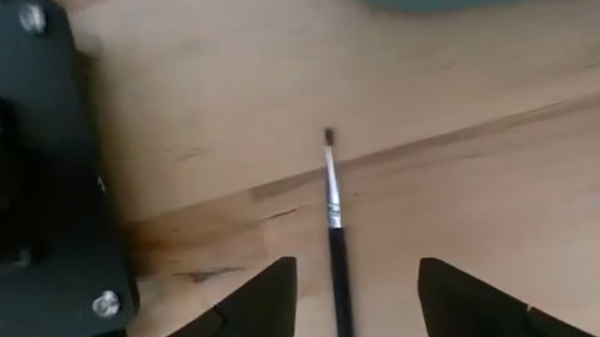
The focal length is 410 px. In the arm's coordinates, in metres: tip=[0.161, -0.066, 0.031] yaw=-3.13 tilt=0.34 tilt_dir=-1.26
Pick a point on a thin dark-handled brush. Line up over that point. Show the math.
Thin dark-handled brush: pixel (336, 247)
Where the gripper would land: (363, 255)
Offset right in the image ≈ -0.011 m
Offset up in the image ≈ 0.003 m
Image right, in the arm's axes = (cos(yaw), sin(yaw)) = (cos(-3.13), sin(-3.13)) = (-1.000, -0.012)
Image up, in the arm's axes = (-sin(yaw), cos(yaw)) = (0.012, -1.000)
Move = offset right · image right + offset up · image up = -0.011 · (-1.000, -0.012) + 0.003 · (0.012, -1.000) = (0.011, -0.003) m
Target = tip + move = (0.161, -0.066) + (0.011, -0.003) = (0.172, -0.069) m
Distance to move = √(0.011² + (-0.003)²) = 0.011 m
Lined up before the move (within 0.02 m)? 0.011 < 0.02, so yes
